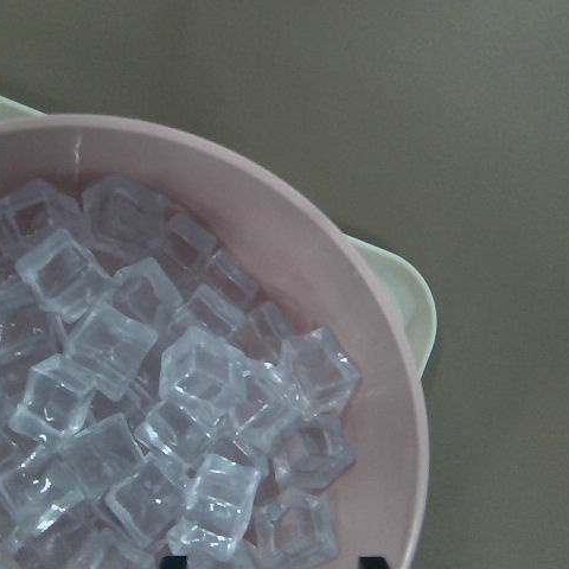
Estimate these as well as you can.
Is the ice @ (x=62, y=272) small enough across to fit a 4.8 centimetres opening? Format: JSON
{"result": true}
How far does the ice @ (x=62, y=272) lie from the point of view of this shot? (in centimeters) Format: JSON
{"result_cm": 18.8}
